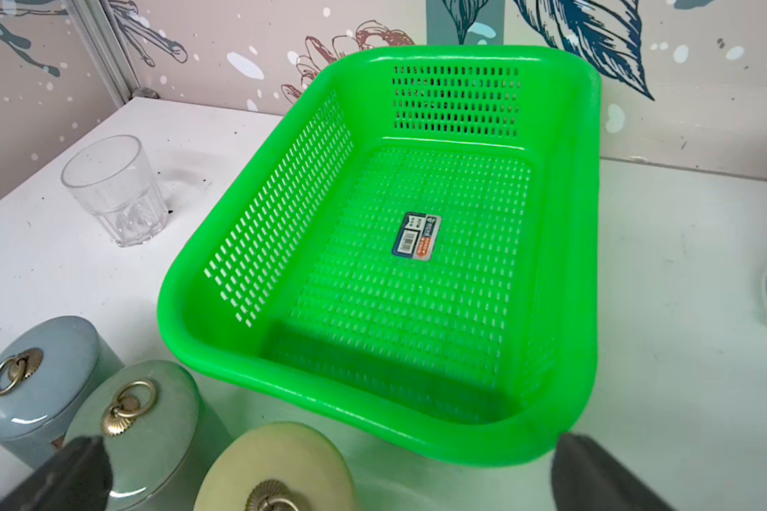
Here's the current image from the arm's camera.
Prompt: The tea canister at (164, 432), left or right of the fingertips, and how much?
A. left: 3.5 inches
B. right: 3.5 inches
Response: A

Prompt: Give me the side offset to the blue canister at (39, 382), measured from the fingertips.
A. left: 7.0 inches
B. right: 7.0 inches
Response: A

Prompt: From the jaws, how far left or right is the green basket at (442, 350)?
A. right: 3.3 inches
B. left: 3.3 inches
Response: A

